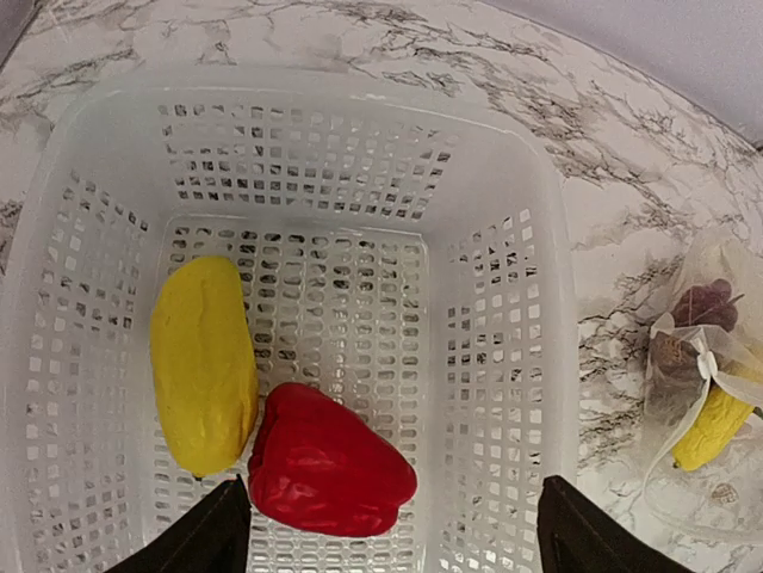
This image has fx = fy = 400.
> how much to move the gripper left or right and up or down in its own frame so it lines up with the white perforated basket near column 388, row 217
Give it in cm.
0.2 to the left, 2.3 up
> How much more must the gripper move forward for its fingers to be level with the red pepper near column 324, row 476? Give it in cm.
6.0
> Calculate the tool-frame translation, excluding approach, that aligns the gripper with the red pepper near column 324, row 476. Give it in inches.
1.2 to the left, 2.5 down
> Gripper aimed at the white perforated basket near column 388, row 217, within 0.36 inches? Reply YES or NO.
NO
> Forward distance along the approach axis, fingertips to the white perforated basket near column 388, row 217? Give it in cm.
20.0
